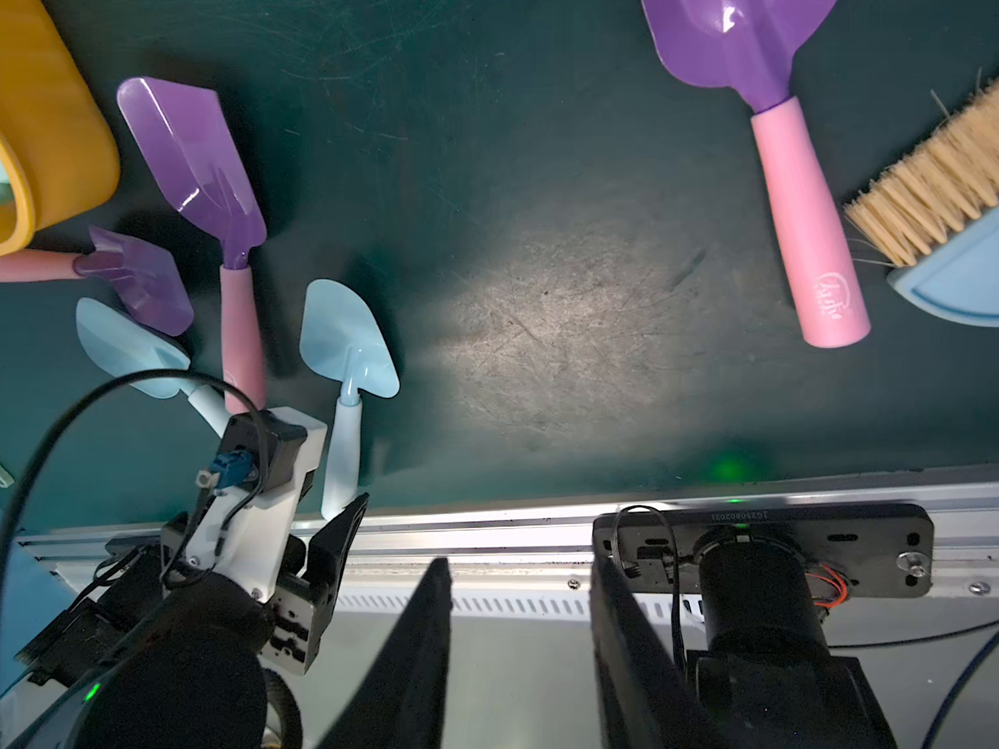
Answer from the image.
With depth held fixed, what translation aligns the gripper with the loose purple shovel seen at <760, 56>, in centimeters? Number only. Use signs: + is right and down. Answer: 9.6, -10.3
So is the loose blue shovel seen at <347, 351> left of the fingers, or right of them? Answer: left
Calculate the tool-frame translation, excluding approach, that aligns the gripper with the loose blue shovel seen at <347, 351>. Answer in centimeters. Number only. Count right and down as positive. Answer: -11.2, 5.1
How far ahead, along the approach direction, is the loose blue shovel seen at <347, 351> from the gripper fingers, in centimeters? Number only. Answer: 19.9
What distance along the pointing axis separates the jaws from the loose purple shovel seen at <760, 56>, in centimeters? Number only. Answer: 14.0
